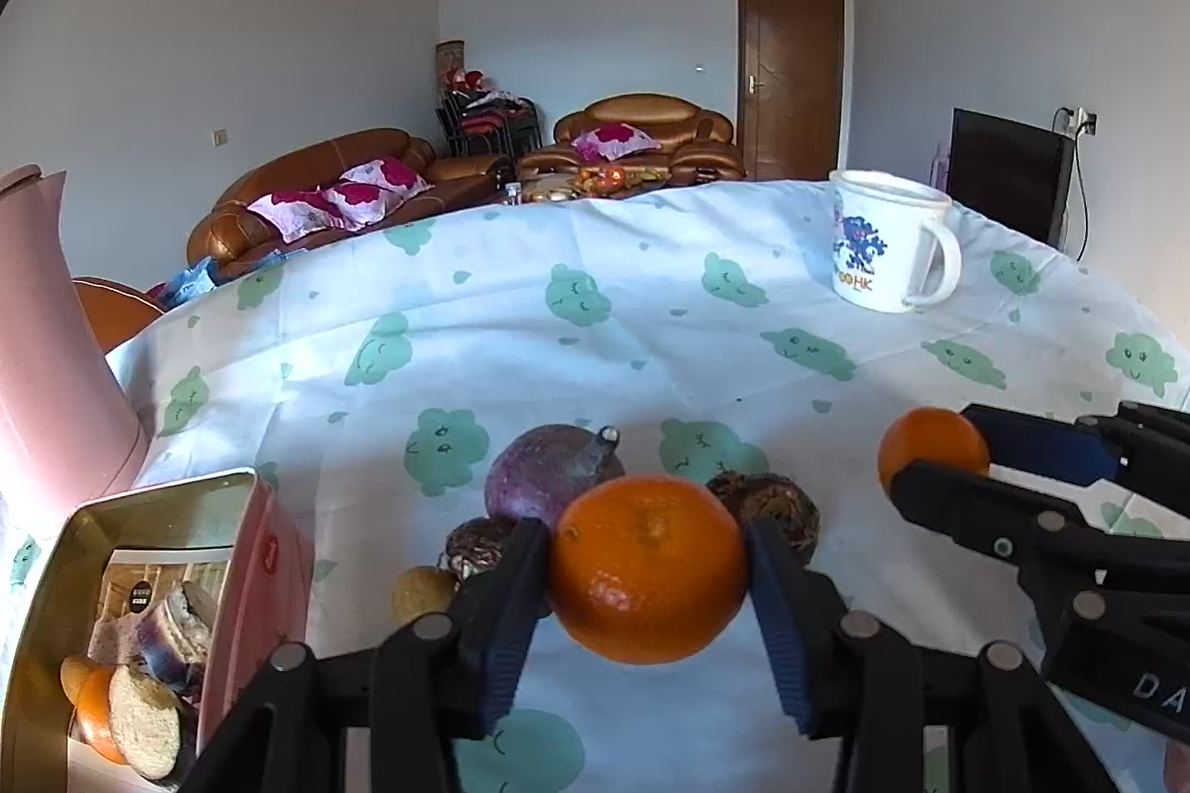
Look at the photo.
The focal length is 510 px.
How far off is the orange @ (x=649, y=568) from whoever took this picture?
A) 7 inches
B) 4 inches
B
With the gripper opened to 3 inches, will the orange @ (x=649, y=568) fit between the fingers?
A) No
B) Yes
B
